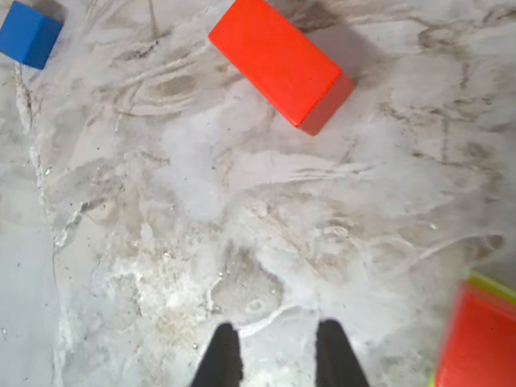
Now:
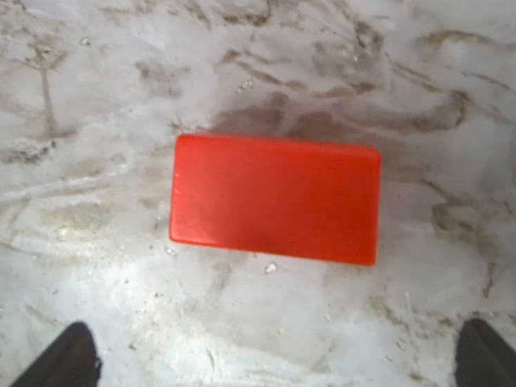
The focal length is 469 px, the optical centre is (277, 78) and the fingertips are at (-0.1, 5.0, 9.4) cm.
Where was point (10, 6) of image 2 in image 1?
out of view
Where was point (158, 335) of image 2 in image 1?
[231, 156]
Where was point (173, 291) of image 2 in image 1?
[241, 124]
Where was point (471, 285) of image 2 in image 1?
[452, 82]
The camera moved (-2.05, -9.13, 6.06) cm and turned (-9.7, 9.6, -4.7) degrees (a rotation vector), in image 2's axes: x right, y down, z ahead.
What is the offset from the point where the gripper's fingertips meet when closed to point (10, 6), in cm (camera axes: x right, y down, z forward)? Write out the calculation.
Match in image 1: out of view, so can't triangulate
Depth ≈ 18.5 cm
Right of the camera ≈ -10.6 cm
Down from the camera ≈ -2.7 cm
Offset = (right, down, depth) − fingertips = (-10.6, -2.7, 18.5) − (-0.1, 5.0, 9.4) = (-10.5, -7.7, 9.1) cm
Between the fingers? no
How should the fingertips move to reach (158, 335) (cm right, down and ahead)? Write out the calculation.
Match in image 1: (231, 156)
Lens distortion: small
Without the rotation = (231, 156) rotated by (9.7, -9.6, 4.7) degrees = (147, 70)
Parallax in y = 70 − 335 = -265 px
Pixels from centre = 70 − 78 = -8 px
Depth = (focal length × move down − pixels from centre × move ahead) ÷ parallax = (469 × (-9.13) − (-8) × 6.06) ÷ (-265) = (-4281.97 − (-48.48)) ÷ (-265) = -4233.49 ÷ (-265) = 16.0 cm
Right of the camera ≈ -4.1 cm
Down from the camera ≈ 8.2 cm
Offset = (right, down, depth) − fingertips = (-4.1, 8.2, 16.0) − (-0.1, 5.0, 9.4) = (-4.0, 3.2, 6.6) cm
Between the fingers? no
